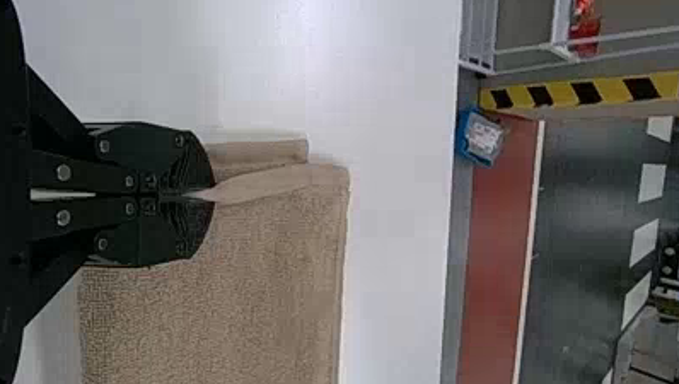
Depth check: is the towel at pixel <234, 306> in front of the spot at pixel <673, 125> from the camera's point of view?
yep
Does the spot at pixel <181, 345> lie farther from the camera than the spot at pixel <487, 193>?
nope
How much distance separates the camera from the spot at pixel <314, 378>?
29cm
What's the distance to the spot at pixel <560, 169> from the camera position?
294cm
